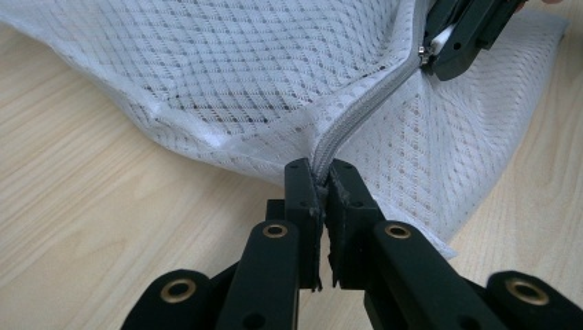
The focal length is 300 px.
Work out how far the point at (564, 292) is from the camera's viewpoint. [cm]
13.5 centimetres from the camera.
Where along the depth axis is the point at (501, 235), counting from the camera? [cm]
14.8 centimetres.
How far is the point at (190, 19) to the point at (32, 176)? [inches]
My estimate is 4.9 inches.
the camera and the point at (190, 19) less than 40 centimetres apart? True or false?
True
